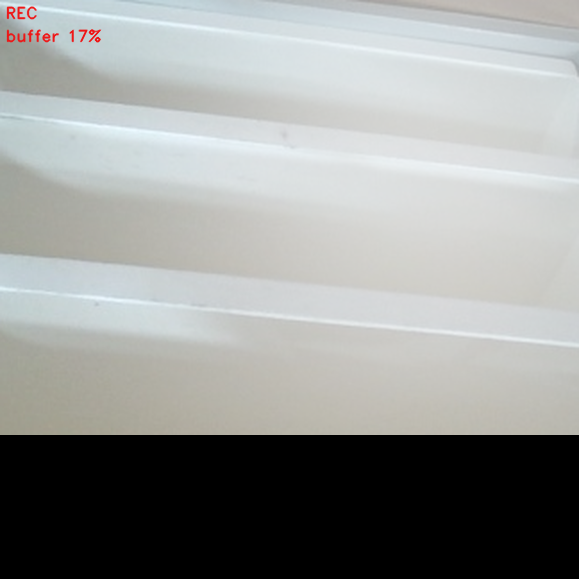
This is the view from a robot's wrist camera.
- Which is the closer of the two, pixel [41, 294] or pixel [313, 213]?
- Pixel [41, 294]
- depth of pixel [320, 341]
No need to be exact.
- 200 millimetres
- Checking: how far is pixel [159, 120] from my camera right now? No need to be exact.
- 245 millimetres
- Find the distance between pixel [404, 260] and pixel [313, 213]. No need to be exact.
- 41 millimetres
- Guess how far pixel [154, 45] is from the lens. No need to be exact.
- 294 millimetres
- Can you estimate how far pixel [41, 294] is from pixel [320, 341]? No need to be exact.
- 78 millimetres
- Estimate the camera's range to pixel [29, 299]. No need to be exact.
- 198 millimetres
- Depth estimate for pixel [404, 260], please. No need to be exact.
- 269 millimetres
